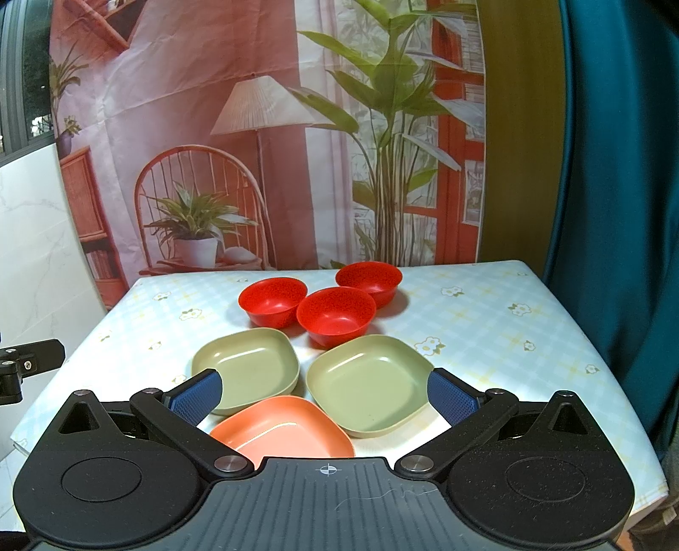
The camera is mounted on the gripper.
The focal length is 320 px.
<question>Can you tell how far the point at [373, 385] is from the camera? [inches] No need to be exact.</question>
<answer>approx. 16 in</answer>
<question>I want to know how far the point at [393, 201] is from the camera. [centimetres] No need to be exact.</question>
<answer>approx. 68 cm</answer>
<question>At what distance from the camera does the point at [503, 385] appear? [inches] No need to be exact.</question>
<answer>approx. 14 in</answer>
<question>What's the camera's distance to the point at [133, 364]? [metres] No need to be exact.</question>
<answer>approx. 0.47 m</answer>
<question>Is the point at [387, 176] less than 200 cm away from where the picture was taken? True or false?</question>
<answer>true</answer>
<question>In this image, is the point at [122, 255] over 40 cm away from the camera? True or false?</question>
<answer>true</answer>
